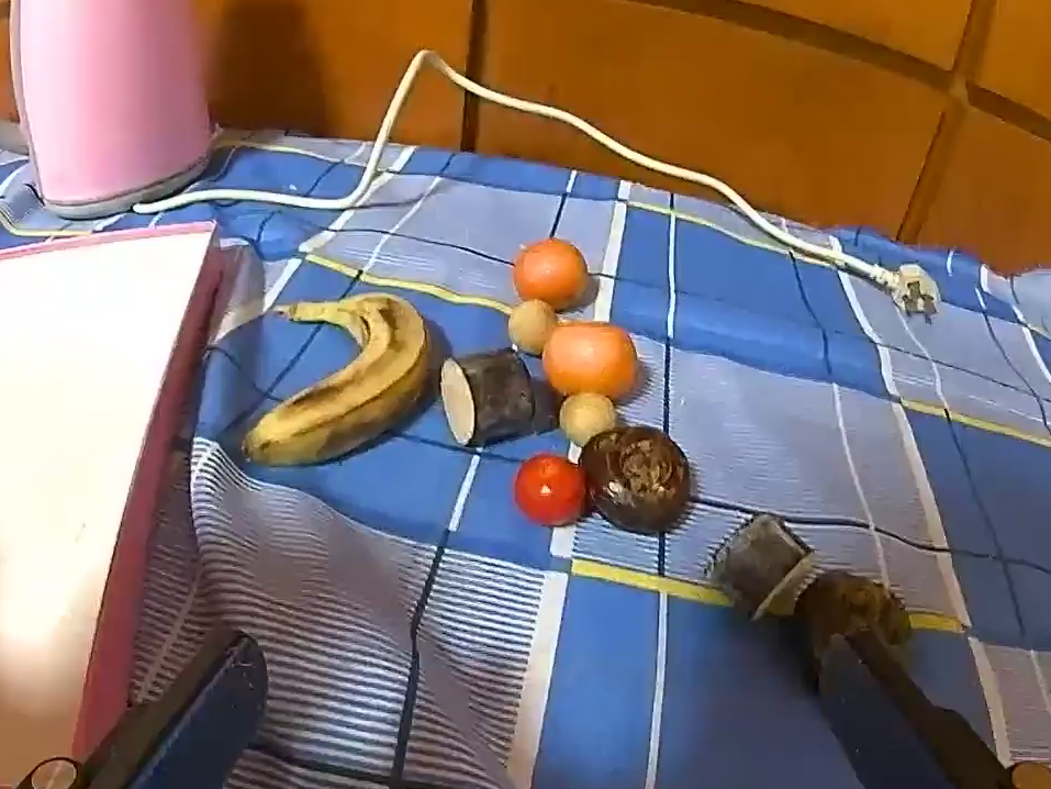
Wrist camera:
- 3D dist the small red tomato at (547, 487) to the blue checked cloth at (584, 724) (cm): 8.4
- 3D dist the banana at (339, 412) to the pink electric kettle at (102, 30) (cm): 33.2
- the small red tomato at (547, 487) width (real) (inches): 1.0
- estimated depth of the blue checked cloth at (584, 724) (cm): 18.8
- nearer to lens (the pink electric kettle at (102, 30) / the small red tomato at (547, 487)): small red tomato
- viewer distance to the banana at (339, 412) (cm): 24.5
